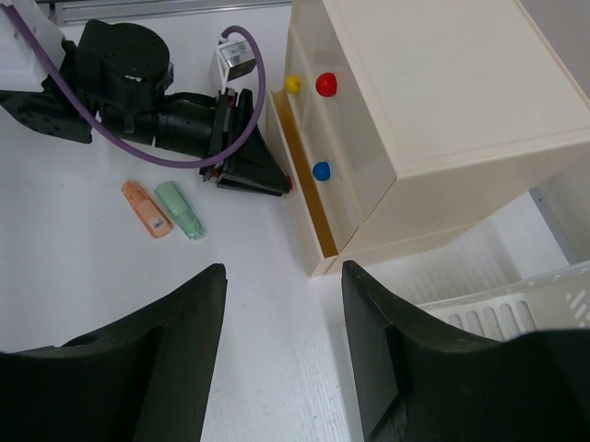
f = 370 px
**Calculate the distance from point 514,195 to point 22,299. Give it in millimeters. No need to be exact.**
508

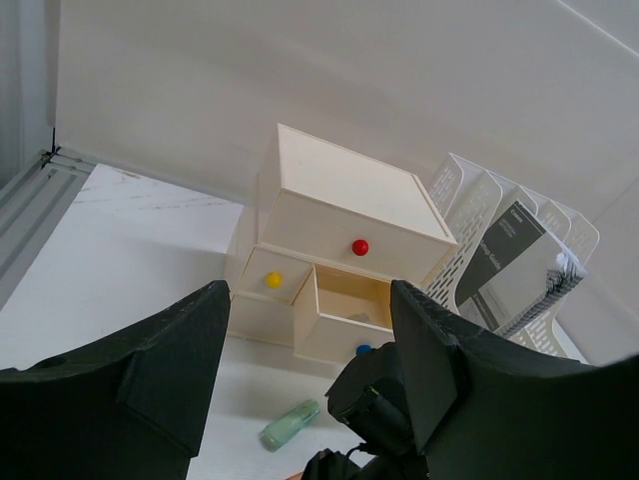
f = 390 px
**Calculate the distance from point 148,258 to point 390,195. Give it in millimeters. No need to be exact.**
357

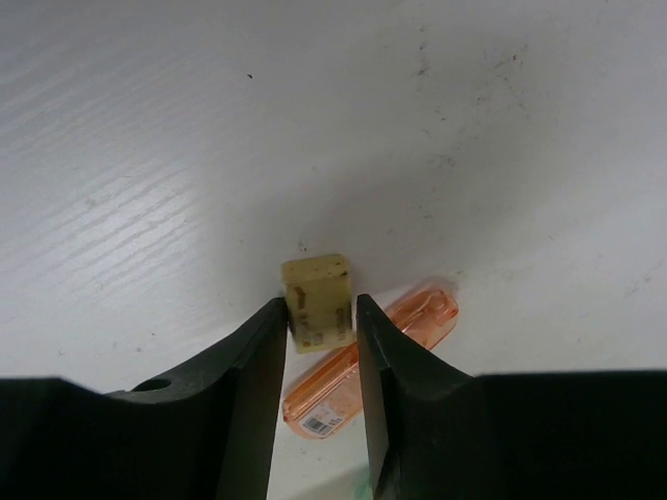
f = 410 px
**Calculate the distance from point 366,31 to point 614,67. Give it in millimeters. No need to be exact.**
82

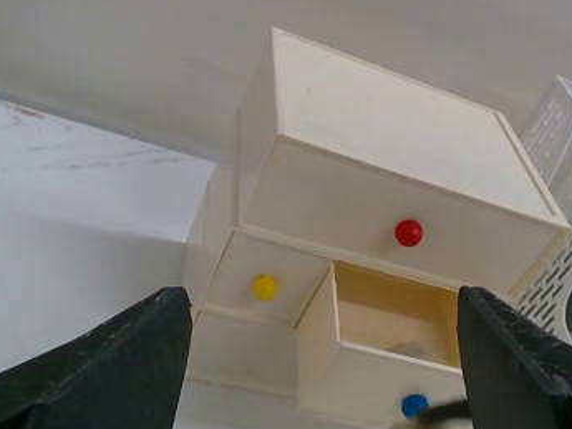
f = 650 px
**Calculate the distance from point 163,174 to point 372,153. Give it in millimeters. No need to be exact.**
364

